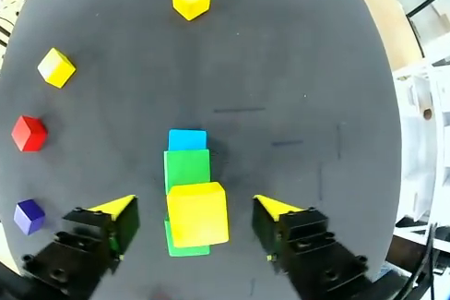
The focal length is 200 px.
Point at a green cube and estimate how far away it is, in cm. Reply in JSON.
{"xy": [187, 167], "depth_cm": 12.5}
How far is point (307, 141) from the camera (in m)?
0.188
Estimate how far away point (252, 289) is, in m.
0.168
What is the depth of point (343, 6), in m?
0.211
